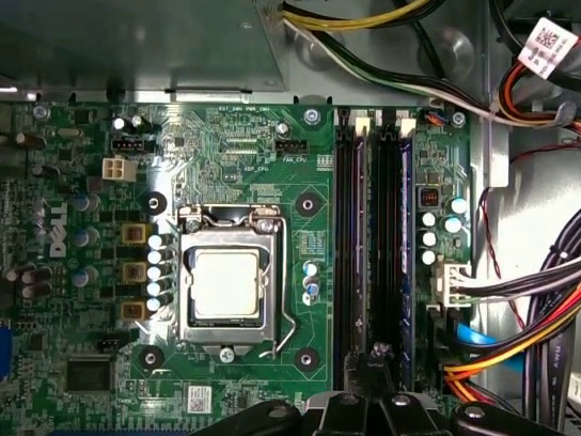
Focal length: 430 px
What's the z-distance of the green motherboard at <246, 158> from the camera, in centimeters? Roughly 20.8 centimeters.
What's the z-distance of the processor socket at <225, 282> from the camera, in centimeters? Roughly 20.0 centimeters.
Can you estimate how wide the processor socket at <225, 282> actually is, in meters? Roughly 0.031 meters.
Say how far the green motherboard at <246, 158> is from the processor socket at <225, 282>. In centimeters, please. Roughly 6.0 centimeters.
